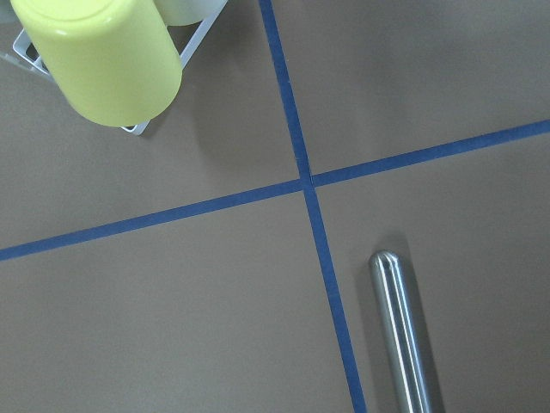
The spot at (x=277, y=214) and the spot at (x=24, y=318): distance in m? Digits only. 0.238
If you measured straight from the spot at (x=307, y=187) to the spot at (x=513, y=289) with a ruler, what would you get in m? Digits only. 0.176
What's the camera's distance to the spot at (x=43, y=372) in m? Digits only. 0.344
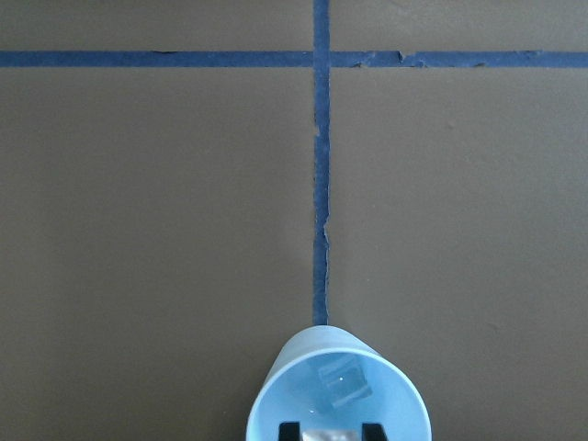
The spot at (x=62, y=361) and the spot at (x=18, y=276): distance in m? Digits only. 0.058
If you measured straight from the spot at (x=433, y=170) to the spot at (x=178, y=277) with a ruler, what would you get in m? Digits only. 0.169
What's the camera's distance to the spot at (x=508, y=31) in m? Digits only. 0.261
